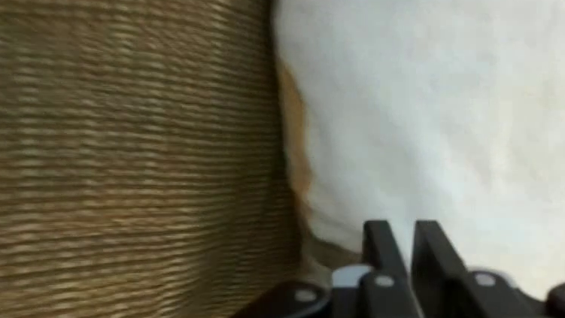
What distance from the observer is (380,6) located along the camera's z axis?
0.697ft

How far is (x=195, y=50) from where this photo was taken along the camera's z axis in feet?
0.77

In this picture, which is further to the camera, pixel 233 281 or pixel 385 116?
pixel 233 281

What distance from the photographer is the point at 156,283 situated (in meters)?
0.22

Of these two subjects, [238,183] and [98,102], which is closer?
[98,102]

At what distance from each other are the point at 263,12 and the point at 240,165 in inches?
2.92

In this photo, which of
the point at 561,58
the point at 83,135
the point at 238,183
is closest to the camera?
the point at 83,135

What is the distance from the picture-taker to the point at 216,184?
0.805ft

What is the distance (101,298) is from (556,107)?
7.68 inches

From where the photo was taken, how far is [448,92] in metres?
0.22

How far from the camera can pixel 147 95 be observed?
21.6 centimetres

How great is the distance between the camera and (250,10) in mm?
259

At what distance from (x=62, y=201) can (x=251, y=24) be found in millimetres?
121

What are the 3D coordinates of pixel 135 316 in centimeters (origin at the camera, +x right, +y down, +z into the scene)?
(-5.6, 6.0, 20.6)

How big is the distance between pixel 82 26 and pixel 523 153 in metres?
0.18

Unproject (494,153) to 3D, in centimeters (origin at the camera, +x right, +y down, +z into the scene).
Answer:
(8.7, -0.2, 22.5)

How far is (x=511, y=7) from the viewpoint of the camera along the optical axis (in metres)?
0.22

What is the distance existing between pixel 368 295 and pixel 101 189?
0.12 m

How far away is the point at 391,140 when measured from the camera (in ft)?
0.71

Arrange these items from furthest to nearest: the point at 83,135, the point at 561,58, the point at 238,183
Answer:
1. the point at 238,183
2. the point at 561,58
3. the point at 83,135

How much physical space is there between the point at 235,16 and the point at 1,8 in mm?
96

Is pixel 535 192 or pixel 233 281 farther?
pixel 233 281

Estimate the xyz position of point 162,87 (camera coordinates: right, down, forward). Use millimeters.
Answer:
(-47, -28, 221)
